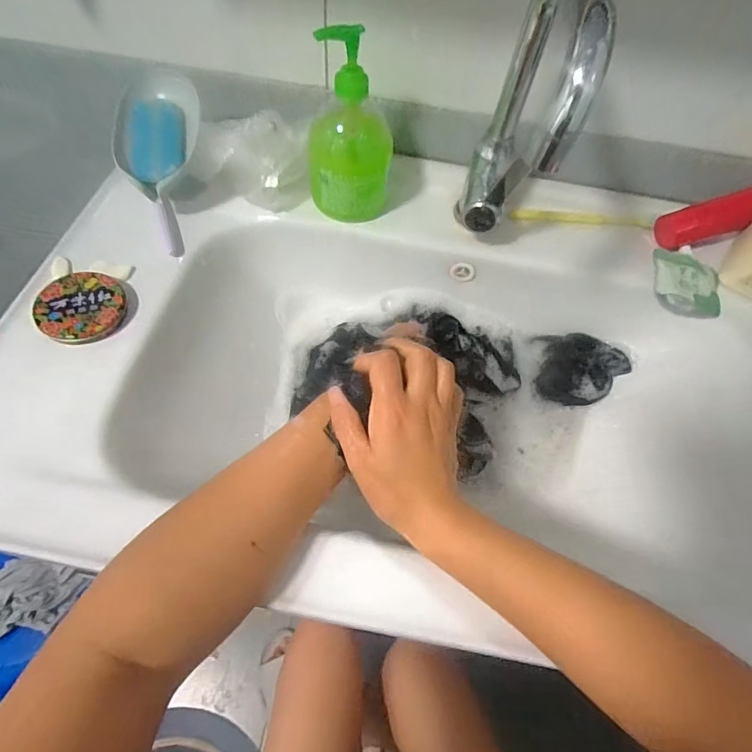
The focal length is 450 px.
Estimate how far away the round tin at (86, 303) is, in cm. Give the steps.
Edge pixels: (31, 307), (128, 307)
Actual size ≈ 8.5 cm
Apparent size = 128 - 31 = 97 px
Depth = focal length × actual size / apparent size = 450 × 8.5 / 97 = 39.4 cm
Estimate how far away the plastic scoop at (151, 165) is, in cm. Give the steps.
Edge pixels: (191, 81), (169, 254)
Actual size ≈ 17.2 cm
Apparent size = √((191 - 169)² + (254 - 81)²) = 174 px
Depth = focal length × actual size / apparent size = 450 × 17.2 / 174 = 44.5 cm
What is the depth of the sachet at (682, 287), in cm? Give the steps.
Edge pixels: (688, 251), (688, 317)
Actual size ≈ 7.0 cm
Apparent size = 317 - 251 = 66 px
Depth = focal length × actual size / apparent size = 450 × 7.0 / 66 = 47.7 cm
